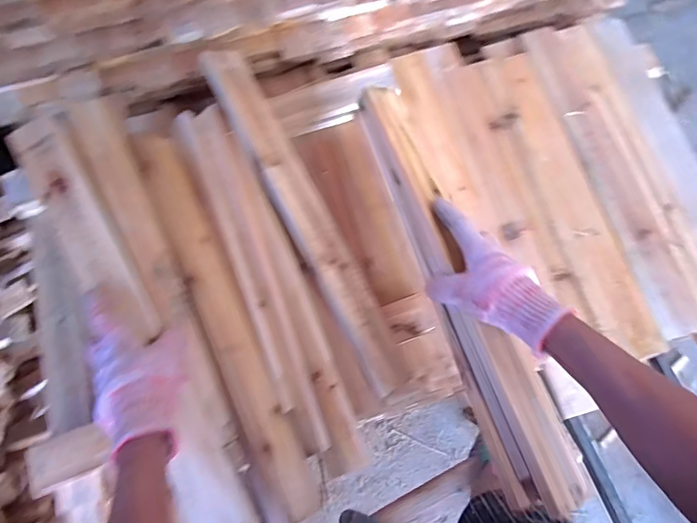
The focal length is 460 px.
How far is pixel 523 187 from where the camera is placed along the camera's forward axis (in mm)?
655

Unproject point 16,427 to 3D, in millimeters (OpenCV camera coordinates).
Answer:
(-677, 338, 937)

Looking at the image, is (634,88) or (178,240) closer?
(178,240)

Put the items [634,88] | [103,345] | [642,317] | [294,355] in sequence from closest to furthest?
1. [103,345]
2. [294,355]
3. [642,317]
4. [634,88]

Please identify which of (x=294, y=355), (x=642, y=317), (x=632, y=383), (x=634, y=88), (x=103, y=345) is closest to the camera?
(x=632, y=383)

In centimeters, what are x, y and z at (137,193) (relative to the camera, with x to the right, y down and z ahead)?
(-25.6, -8.2, 55.6)

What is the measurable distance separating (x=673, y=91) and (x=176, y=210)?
233.5cm

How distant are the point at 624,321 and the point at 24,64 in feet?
2.709

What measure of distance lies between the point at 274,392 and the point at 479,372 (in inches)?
8.92

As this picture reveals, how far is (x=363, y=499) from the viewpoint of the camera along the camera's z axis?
61.31 inches

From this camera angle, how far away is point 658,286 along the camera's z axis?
2.025 feet

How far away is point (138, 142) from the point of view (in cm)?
59.6

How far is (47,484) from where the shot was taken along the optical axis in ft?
1.715

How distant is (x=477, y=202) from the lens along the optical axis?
2.146 feet

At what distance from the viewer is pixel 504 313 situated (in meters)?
0.430

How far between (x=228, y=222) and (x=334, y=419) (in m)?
0.277

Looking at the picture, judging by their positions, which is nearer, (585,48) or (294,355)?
(294,355)

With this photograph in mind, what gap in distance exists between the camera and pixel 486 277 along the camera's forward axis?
0.437 metres

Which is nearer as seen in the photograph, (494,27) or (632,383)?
(632,383)

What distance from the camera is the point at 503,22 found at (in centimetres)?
74.2

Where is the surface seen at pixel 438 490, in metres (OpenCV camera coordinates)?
(0.239, 0.610, 1.223)

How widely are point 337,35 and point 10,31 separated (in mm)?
412

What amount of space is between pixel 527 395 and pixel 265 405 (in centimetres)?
27.4
